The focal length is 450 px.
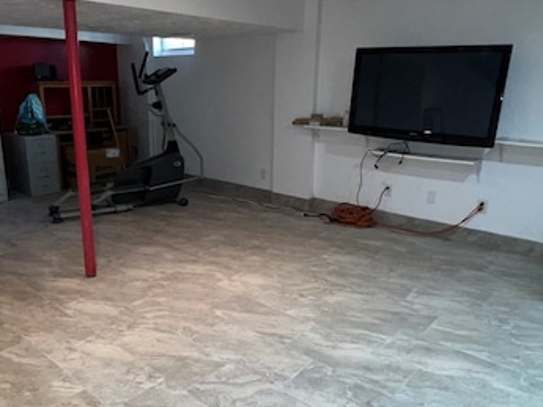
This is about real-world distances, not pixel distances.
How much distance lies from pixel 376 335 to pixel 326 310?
1.20 feet

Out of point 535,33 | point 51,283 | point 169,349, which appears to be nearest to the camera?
point 169,349

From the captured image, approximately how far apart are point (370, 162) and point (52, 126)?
4282 mm

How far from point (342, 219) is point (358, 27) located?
1.89 metres

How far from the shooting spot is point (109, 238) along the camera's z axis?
4027 mm

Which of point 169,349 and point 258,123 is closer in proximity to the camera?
point 169,349

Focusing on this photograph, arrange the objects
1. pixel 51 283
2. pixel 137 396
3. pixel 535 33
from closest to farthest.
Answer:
pixel 137 396 < pixel 51 283 < pixel 535 33

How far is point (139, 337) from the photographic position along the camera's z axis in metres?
2.43

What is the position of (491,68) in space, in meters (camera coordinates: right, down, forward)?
(1.66, -1.03, 3.59)

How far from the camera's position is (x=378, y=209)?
467cm

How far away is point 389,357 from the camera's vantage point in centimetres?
236

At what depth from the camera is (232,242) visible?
402 centimetres

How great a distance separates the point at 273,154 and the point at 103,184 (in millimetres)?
2411

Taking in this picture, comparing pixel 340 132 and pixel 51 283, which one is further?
pixel 340 132

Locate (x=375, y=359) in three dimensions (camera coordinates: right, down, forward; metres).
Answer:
(0.52, 0.79, 2.34)

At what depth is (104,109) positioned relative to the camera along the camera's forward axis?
6347 millimetres

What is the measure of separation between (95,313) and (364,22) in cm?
359

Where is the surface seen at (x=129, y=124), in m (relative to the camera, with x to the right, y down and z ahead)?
(-2.24, -1.23, 6.85)

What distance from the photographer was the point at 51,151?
5.50m

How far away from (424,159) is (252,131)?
2105 mm

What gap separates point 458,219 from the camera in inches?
166

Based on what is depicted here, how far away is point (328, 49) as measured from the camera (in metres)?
4.71

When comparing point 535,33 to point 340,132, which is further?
point 340,132
